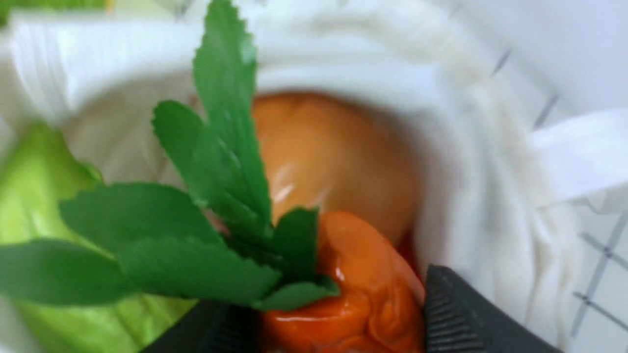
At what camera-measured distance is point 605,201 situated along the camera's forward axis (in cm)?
34.7

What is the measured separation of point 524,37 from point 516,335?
293 millimetres

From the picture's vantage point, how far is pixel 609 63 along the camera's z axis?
1.033ft

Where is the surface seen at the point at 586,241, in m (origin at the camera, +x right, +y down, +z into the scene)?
(0.199, 0.043, 0.339)

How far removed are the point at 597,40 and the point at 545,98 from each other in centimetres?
5.0

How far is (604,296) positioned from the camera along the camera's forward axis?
339 mm

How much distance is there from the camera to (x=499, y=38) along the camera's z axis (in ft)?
1.049

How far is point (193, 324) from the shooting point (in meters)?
0.086

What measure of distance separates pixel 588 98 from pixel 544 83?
0.119 ft

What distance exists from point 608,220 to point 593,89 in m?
0.102

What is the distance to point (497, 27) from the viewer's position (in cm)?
31.9

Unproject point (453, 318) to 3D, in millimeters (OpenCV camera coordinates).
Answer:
(27, 28, 93)

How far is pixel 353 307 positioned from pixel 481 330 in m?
0.026

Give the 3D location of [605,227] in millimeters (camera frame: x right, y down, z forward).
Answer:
(218, 33, 345)

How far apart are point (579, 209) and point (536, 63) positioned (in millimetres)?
115

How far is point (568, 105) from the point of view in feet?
1.086

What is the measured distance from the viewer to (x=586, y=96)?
0.328 m

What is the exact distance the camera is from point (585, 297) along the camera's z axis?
0.335 meters
